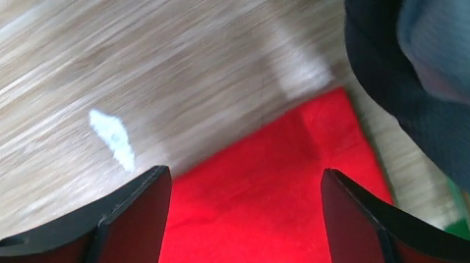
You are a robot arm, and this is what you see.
Projected onto the approach axis, the distance from the fingertips to the small white scrap at pixel [107, 126] comes to 0.016 m.
For the fingers to line up with the small white scrap at pixel [107, 126], the hand should shift 0.053 m to the left.
